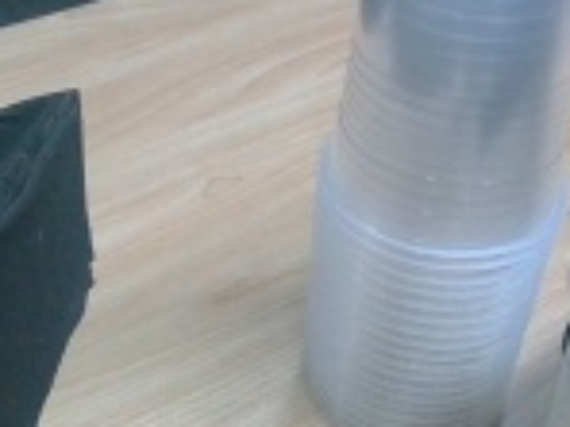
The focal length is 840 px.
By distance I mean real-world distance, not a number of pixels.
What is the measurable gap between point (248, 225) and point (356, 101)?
0.149 metres

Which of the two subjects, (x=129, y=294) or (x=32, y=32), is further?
(x=32, y=32)

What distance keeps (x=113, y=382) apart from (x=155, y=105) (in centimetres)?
17.1

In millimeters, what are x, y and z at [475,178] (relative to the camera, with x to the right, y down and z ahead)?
(47, -9, 209)

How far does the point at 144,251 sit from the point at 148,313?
0.109 feet

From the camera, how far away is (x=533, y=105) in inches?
8.06

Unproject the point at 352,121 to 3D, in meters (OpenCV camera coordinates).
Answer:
(0.018, -0.025, 0.220)

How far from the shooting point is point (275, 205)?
36.8cm

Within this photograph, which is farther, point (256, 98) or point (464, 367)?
point (256, 98)

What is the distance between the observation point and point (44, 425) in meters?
0.282

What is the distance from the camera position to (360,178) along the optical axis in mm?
221

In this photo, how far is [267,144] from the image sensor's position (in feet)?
1.317

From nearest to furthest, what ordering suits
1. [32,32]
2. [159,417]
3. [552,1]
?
[552,1] → [159,417] → [32,32]

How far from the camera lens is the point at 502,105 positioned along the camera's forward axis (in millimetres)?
200

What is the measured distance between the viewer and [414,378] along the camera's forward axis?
250 mm

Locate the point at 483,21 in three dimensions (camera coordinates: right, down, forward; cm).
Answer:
(4.5, -4.4, 18.7)

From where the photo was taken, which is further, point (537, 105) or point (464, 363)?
point (464, 363)

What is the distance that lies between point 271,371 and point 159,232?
85 mm

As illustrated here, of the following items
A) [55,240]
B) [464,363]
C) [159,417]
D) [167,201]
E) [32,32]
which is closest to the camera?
[55,240]

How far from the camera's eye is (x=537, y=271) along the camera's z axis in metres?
0.241

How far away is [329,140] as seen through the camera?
23.5 centimetres

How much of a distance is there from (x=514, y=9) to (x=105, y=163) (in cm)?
24.2

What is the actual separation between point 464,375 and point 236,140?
7.37 inches
